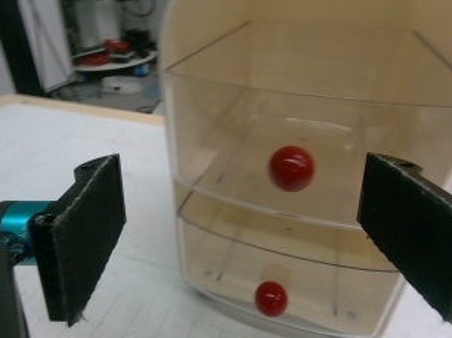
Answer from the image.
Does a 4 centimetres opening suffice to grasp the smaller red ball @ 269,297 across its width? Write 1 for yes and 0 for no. 1
